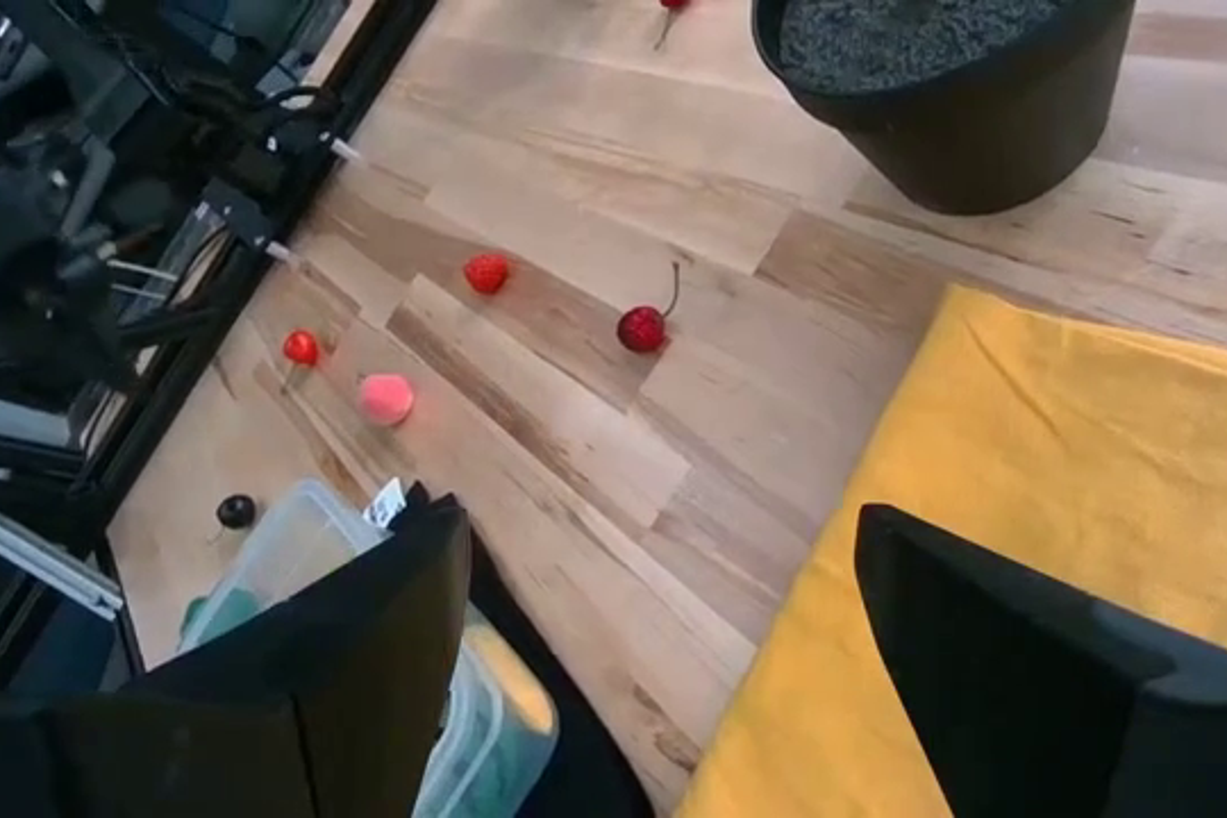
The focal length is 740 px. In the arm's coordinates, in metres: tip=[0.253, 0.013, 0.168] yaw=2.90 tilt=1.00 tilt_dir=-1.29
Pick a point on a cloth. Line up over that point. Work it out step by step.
Cloth: pixel (1100, 446)
Spot straight below the gripper: (978, 667)
Gap right in the image ≈ 0.051 m
Gap up in the image ≈ 0.062 m
Image right, in the arm's axes = (cos(yaw), sin(yaw)) = (cos(2.90), sin(2.90)) = (-0.971, 0.239)
Image up, in the arm's axes = (-sin(yaw), cos(yaw)) = (-0.239, -0.971)
Move = gap right × image right + gap up × image up = 0.051 × (-0.971, 0.239) + 0.062 × (-0.239, -0.971) = (-0.064, -0.048) m
Target = tip + move = (0.253, 0.013) + (-0.064, -0.048) = (0.189, -0.035) m
Distance to move = √((-0.064)² + (-0.048)²) = 0.080 m
Already lined up (within 0.02 m)? 0.080 ≥ 0.02, so no
